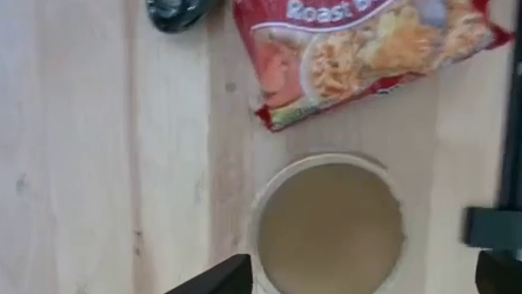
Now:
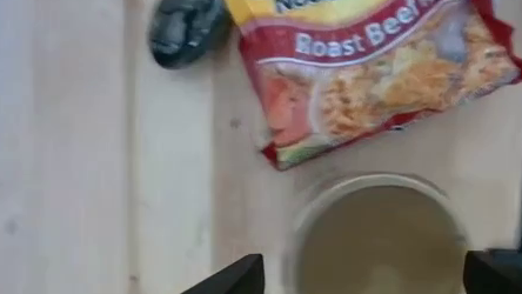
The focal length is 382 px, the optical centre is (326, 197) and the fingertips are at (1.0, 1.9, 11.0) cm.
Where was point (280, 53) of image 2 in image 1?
[272, 18]
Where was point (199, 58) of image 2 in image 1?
[195, 22]
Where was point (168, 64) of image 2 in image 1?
[166, 28]
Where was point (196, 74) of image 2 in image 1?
[193, 39]
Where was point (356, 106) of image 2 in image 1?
[344, 69]
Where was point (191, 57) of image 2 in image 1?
[187, 21]
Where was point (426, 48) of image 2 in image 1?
[408, 15]
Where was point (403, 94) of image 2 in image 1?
[388, 58]
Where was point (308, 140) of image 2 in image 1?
[299, 102]
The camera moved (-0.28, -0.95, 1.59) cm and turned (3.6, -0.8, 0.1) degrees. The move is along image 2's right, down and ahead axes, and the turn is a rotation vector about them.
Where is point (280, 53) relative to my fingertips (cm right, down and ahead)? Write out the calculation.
Match in image 1: (272, 18)
Lens distortion: small
Corrected for the turn = (272, 18) rotated by (-3.6, 0.8, -0.1) degrees = (279, 47)
Disparity in y = 47 - 53 = -6 px, too small to triangulate
Estimated depth ~ 17.6 cm
Right of the camera = (x - centre x) * depth / focal length = (280 - 326) * 17.6 / 382 = -2.1 cm
Down from the camera = (y - centre y) * depth / focal length = (53 - 197) * 17.6 / 382 = -6.6 cm
Offset = (right, down, depth) - fingertips = (-2.1, -6.6, 17.6) - (1.0, 1.9, 11.0) = (-3.1, -8.5, 6.6) cm
Between the fingers? no
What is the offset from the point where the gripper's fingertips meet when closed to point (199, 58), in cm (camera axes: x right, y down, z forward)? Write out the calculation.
Match in image 1: (195, 22)
Lens distortion: small
Corrected for the turn = (195, 22) rotated by (-3.6, 0.8, -0.1) degrees = (204, 51)
Disparity in y = 51 - 58 = -7 px, too small to triangulate
Estimated depth ~ 19.3 cm
Right of the camera = (x - centre x) * depth / focal length = (199 - 326) * 19.3 / 382 = -6.4 cm
Down from the camera = (y - centre y) * depth / focal length = (58 - 197) * 19.3 / 382 = -7.0 cm
Offset = (right, down, depth) - fingertips = (-6.4, -7.0, 19.3) - (1.0, 1.9, 11.0) = (-7.4, -8.9, 8.3) cm
Between the fingers? no
